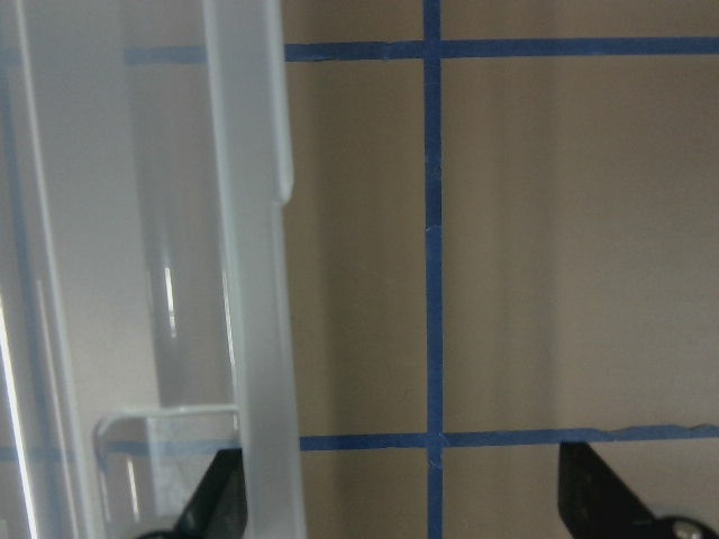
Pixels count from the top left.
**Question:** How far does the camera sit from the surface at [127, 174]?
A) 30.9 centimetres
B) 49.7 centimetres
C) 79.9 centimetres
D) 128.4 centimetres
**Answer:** A)

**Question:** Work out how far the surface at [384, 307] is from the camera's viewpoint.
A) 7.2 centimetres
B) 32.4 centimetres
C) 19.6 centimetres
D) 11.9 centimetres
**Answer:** B)

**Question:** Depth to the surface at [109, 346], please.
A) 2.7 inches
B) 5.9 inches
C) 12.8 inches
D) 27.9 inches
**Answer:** C)

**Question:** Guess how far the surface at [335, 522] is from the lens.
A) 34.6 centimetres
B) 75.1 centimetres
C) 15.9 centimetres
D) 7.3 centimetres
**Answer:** A)

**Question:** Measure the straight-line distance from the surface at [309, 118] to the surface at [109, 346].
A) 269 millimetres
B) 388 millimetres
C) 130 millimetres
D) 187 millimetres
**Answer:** D)

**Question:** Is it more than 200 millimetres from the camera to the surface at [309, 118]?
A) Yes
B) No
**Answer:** A)

